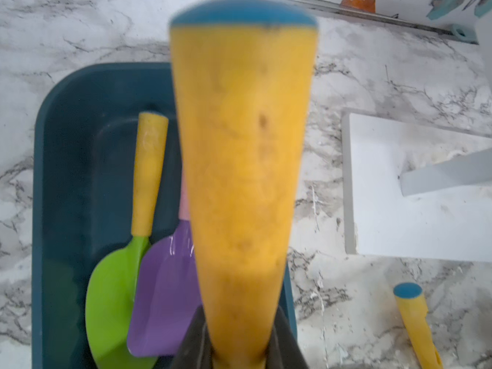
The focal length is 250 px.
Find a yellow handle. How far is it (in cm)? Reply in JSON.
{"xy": [152, 127], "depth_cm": 20.9}
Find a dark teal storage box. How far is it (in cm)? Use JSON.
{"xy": [93, 104], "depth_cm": 20.8}
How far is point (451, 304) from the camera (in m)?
0.284
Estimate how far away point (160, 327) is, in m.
0.189
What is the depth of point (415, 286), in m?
0.252
